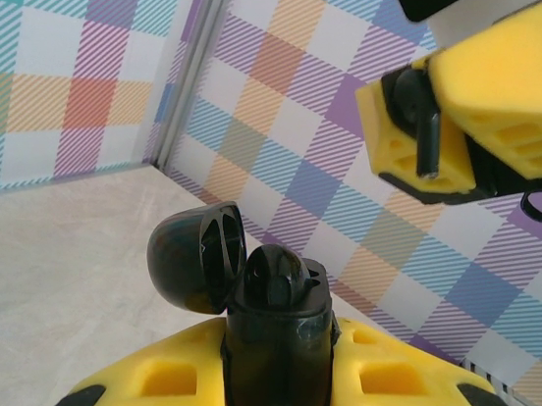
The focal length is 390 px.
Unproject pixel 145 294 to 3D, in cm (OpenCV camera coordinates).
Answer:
(-16.3, 12.0, 50.6)

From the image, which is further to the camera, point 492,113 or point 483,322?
point 483,322

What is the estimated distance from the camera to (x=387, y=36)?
0.634 metres

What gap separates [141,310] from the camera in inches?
18.95

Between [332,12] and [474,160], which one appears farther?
[332,12]

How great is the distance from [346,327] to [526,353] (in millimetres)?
735

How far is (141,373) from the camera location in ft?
0.231

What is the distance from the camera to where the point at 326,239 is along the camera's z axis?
76.1 centimetres

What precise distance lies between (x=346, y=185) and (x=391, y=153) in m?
0.606

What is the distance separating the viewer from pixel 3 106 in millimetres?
522

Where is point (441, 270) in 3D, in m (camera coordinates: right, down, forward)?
(0.302, 0.119, 0.677)

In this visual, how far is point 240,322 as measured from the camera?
7.1 centimetres

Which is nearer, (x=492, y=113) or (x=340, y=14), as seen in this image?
(x=492, y=113)

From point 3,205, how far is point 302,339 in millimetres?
598

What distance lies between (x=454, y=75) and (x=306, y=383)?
83 mm

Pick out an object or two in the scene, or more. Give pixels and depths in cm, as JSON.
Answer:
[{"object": "black charging case", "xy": [278, 355], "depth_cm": 6.8}, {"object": "black earbud", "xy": [275, 278], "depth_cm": 7.2}]

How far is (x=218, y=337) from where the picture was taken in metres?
0.080

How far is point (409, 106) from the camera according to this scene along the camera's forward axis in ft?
0.349
